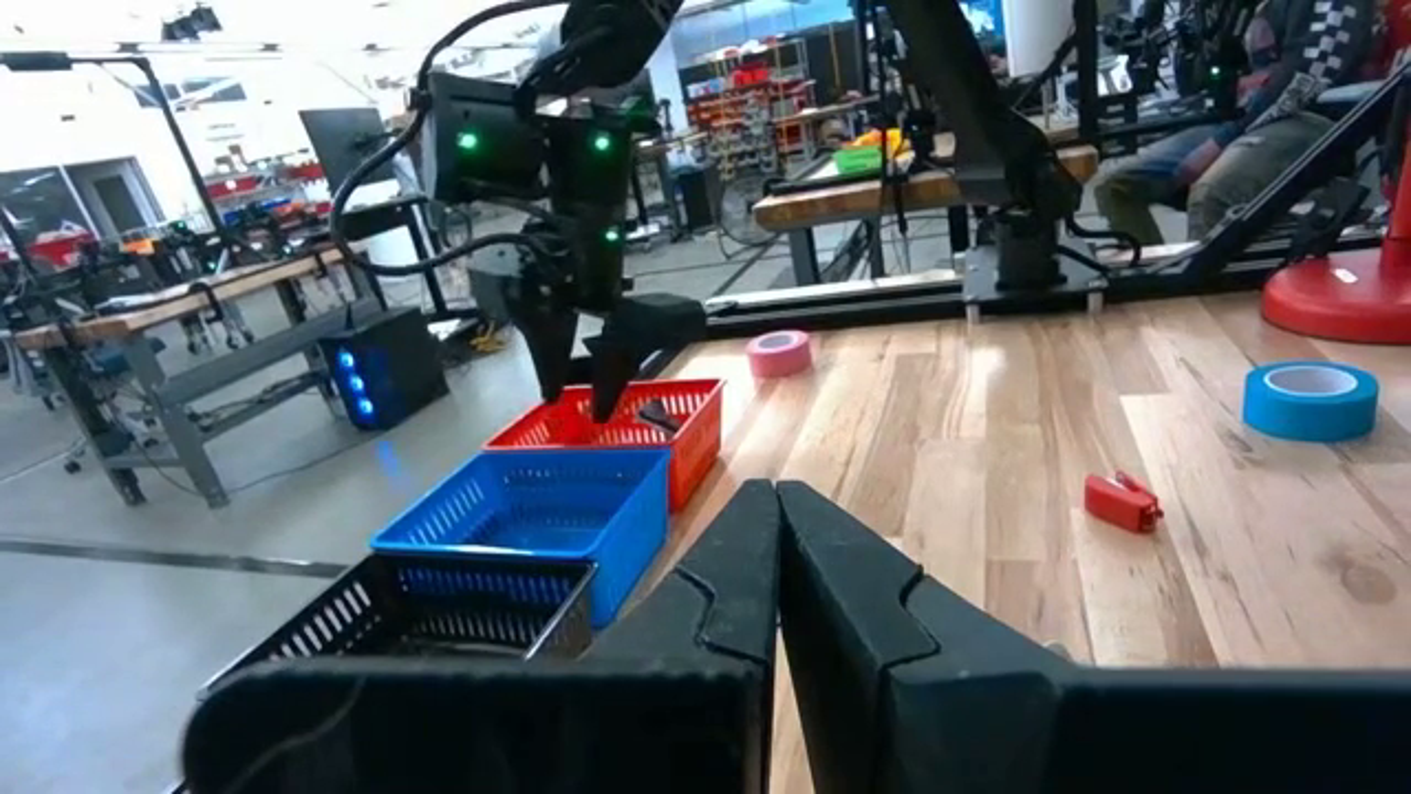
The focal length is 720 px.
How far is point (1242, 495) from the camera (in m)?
0.372
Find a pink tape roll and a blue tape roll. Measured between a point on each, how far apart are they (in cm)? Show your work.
Pink tape roll: pixel (781, 353), depth ≈ 67.1 cm
Blue tape roll: pixel (1310, 398), depth ≈ 39.6 cm
Difference across the image ≈ 27.4 cm
Depth difference = 67.1 - 39.6 = 27.5 cm
Distance = √(difference across the image² + depth difference²) = √(27.4² + 27.5²) = 38.8 cm
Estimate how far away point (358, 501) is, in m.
2.752
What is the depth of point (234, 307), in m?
3.434
